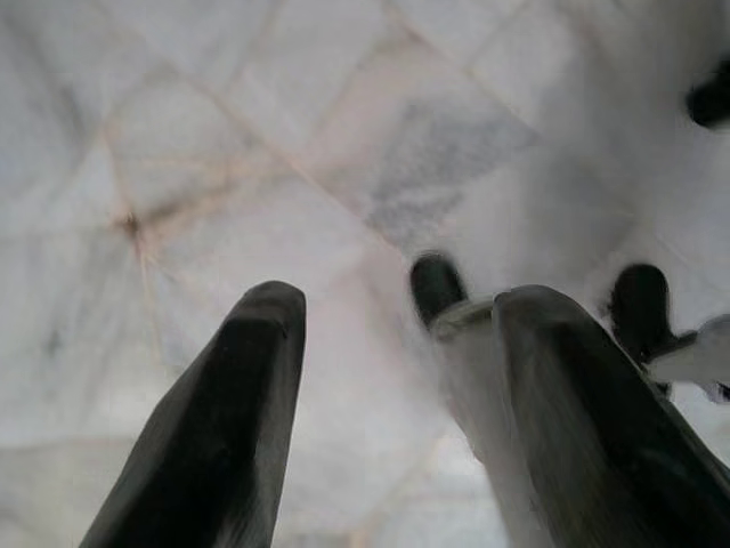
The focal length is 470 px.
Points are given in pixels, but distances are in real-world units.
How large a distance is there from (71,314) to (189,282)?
0.20 m

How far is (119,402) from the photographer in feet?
2.33

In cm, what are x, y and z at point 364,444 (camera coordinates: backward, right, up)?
(-67.5, -1.0, -24.6)

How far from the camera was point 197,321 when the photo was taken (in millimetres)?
692

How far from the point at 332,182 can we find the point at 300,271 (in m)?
0.14

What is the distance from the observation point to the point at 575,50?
2.132 feet

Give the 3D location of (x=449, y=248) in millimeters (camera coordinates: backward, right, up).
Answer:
(-662, 112, 37)

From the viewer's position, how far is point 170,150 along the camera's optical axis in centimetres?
68.7

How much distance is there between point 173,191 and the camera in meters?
0.69

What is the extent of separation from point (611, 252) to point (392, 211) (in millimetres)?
311

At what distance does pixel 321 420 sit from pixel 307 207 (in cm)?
30.9

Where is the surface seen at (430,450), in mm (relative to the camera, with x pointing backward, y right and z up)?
(-668, 85, -252)

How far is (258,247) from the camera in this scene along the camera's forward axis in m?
0.68

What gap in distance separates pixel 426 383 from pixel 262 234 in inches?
12.50

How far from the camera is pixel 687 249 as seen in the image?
2.125ft

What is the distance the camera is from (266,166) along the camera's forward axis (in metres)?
0.68

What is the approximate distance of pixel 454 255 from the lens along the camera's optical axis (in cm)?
66.2

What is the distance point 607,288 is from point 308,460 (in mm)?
493
